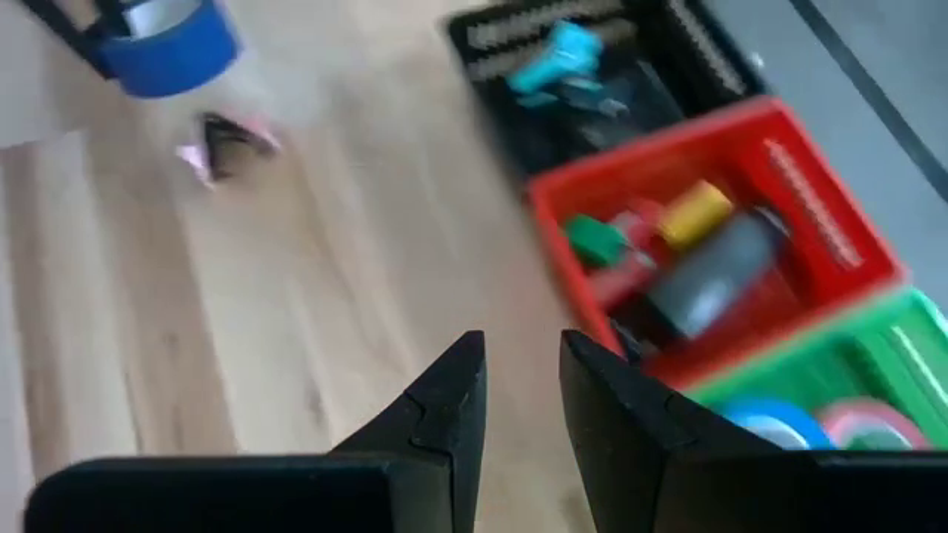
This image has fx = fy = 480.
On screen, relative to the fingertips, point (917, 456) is lower.
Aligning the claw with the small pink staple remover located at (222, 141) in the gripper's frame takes 16.5 cm to the left and 2.6 cm up.
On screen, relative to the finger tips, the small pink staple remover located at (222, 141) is higher.
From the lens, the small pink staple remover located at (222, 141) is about 28.4 cm away.
